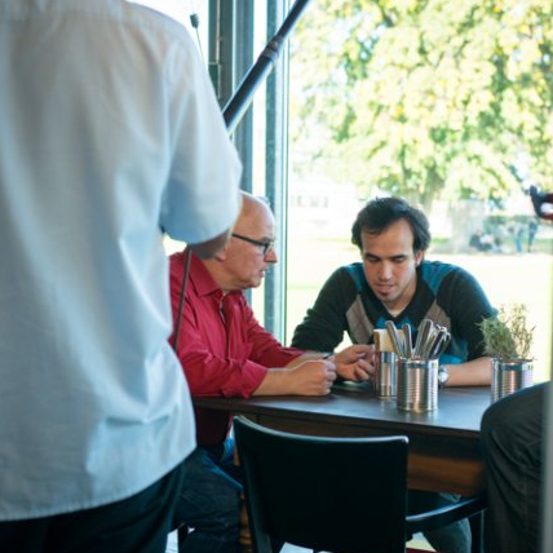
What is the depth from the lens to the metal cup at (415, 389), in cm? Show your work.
Opposite edges: (416, 359), (416, 414)
Real size across the line of sight ≈ 12.1 cm
Size in the image = 414 − 359 = 55 px
Focal length ≈ 1080 px
Depth = focal length × real size ÷ size in the image = 1080 × 12.1 ÷ 55 = 237.6 cm
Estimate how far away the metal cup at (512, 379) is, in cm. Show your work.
Opposite edges: (496, 358), (496, 401)
Real size across the line of sight ≈ 9.4 cm
Size in the image = 401 − 358 = 43 px
Depth = focal length × real size ÷ size in the image = 1080 × 9.4 ÷ 43 = 236.1 cm
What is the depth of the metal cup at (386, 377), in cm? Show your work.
Opposite edges: (386, 351), (385, 397)
Real size across the line of sight ≈ 10.9 cm
Size in the image = √((386 − 385)² + (397 − 351)²) = 46 px
Depth = focal length × real size ÷ size in the image = 1080 × 10.9 ÷ 46 = 255.9 cm
